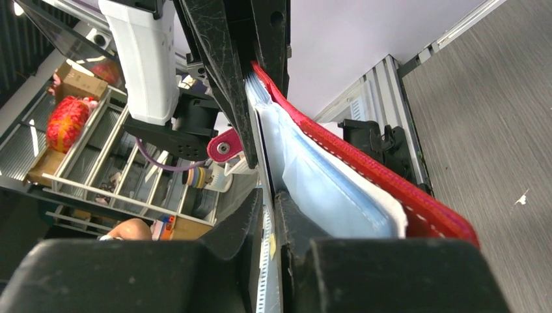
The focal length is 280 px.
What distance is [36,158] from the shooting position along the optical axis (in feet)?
10.265

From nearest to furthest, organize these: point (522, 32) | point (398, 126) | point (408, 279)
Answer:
1. point (408, 279)
2. point (522, 32)
3. point (398, 126)

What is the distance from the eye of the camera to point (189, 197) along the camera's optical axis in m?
3.827

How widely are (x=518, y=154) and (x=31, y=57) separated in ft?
15.376

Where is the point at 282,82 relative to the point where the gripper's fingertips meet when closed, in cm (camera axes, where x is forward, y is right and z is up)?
(1.6, 0.9, 6.4)

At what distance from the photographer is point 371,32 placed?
61.5 cm

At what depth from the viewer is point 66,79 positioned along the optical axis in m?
3.469

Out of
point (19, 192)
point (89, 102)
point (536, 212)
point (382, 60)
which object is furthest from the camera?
point (89, 102)

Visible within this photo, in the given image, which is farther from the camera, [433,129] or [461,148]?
[433,129]

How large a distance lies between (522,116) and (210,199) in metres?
3.801

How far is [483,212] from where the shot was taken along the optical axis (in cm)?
36.4

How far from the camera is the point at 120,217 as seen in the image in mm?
3626

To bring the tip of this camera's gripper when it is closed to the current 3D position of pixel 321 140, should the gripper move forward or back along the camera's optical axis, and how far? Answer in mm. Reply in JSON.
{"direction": "back", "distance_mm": 42}

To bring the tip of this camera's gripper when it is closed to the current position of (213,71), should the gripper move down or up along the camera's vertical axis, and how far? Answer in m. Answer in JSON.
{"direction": "up", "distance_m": 0.073}

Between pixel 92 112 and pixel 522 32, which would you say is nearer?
pixel 522 32

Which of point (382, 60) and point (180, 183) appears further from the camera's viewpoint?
point (180, 183)

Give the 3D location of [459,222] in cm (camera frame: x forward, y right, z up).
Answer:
(7.2, 4.8, -1.6)

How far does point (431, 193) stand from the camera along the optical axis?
1.462ft

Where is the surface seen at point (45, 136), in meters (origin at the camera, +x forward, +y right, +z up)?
(3.469, -2.833, 0.290)

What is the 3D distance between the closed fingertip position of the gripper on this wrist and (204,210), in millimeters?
3870

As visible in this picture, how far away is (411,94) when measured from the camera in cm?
54.9

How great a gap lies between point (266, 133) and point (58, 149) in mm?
3987

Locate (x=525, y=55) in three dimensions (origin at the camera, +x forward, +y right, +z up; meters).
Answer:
(0.393, 0.357, 0.148)

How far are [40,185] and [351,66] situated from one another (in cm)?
389.1

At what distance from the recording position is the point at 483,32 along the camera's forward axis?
46.3 cm

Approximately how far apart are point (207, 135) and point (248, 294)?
349 mm

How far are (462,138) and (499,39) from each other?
0.167 meters
